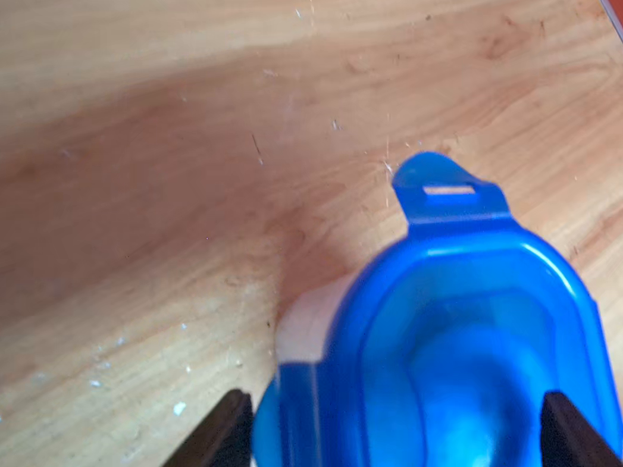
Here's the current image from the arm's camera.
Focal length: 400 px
Q: i need the depth for the surface at [182, 347]
[centimetres] Just the number.
A: 21.9
Q: i need the depth for the surface at [490, 101]
[centimetres] Just the number.
A: 28.3
Q: From where this photo was taken, how far away is the surface at [109, 169]? [centimetres] Just the number.
A: 22.4
Q: So which is further, the surface at [419, 438] or the surface at [58, 74]?
A: surface at [58, 74]
Q: I'd like the distance from the camera to the surface at [95, 398]. [centimetres] Just the number.
A: 21.0
Q: Range to the surface at [9, 21]? [centimetres] Just the number.
A: 22.5
Q: Find the real distance, not the image one, between the surface at [58, 74] and the surface at [109, 169]. [centimetres] Just the number.
A: 5.1
Q: what's the real distance the surface at [182, 347] to the surface at [9, 21]
[centimetres] Just the number.
A: 17.2
